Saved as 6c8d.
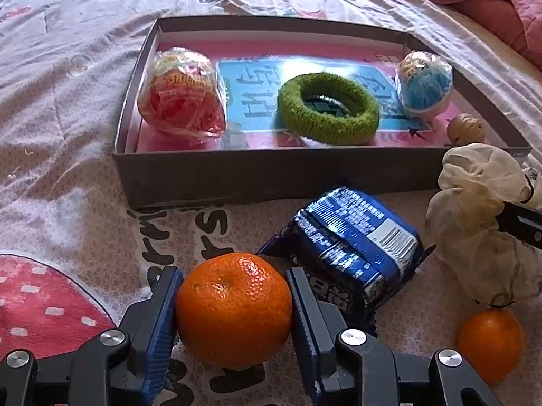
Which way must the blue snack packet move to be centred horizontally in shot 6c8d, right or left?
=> Left
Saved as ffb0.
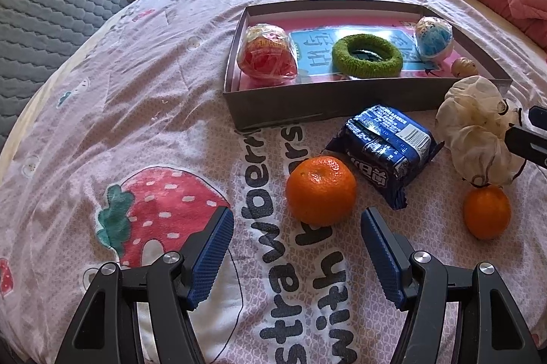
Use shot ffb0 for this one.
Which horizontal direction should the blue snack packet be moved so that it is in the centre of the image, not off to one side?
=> Left
